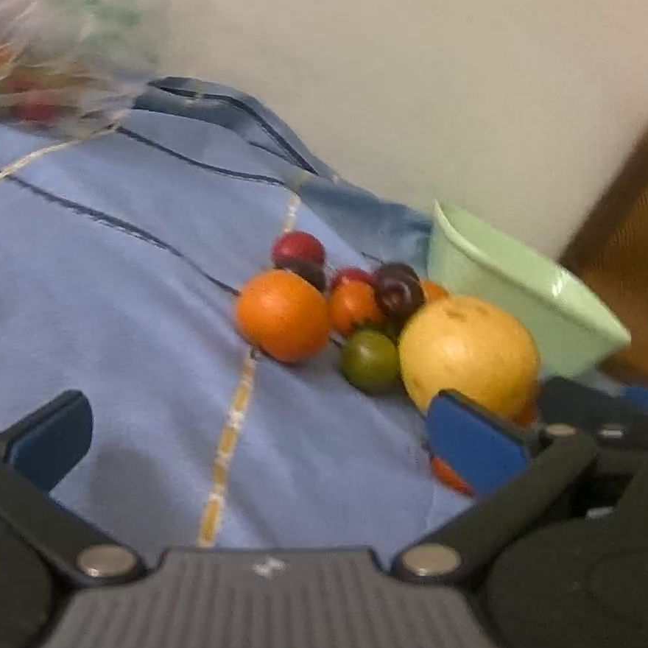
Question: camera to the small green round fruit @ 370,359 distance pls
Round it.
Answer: 9in

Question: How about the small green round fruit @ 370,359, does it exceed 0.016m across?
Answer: yes

